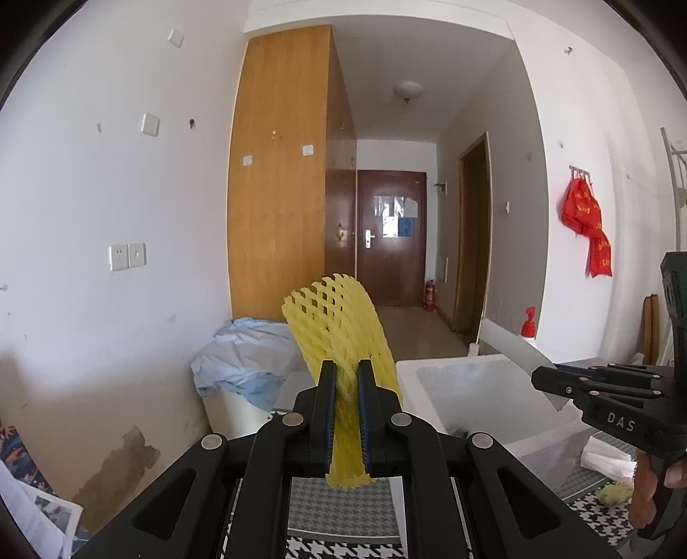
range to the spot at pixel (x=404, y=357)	8 feet
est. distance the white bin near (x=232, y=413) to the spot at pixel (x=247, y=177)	4 feet
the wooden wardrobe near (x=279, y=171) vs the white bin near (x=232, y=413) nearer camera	The white bin
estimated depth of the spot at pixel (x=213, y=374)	3 feet
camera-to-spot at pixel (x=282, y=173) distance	4 feet
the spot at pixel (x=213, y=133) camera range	4 feet
